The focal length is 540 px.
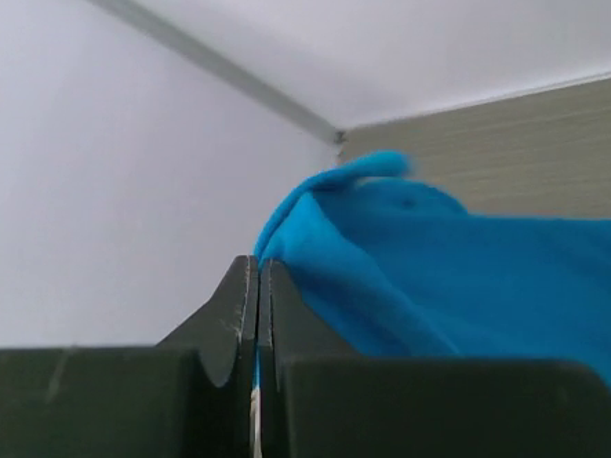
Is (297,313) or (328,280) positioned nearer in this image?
(297,313)

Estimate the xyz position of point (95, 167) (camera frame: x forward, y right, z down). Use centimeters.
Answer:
(79.1, -31.6, -9.2)

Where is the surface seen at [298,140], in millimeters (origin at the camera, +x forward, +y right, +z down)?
(1019, -14, -169)

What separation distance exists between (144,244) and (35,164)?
202 mm

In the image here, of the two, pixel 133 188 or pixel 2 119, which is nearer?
pixel 2 119

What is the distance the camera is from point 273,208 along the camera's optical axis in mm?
987

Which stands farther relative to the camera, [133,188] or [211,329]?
[133,188]

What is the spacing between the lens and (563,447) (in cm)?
3.3

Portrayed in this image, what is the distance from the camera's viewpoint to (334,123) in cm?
103.5

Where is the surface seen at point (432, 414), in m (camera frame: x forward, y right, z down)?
(0.033, 0.007, 0.011)

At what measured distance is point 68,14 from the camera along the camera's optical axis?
752 millimetres

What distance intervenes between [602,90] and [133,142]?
647mm

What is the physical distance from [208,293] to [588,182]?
58.4 centimetres

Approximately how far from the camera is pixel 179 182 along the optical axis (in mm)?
876

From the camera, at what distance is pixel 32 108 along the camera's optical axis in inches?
28.77

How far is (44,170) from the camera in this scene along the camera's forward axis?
746mm

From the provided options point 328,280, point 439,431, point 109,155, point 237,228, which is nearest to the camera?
point 439,431

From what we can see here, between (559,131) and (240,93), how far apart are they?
0.515 meters

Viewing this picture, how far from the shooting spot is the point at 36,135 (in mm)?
736

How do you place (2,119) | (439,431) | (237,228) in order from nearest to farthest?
(439,431) → (2,119) → (237,228)

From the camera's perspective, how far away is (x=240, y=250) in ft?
3.111

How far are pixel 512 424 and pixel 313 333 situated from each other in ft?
0.185

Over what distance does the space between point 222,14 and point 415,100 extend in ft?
1.091
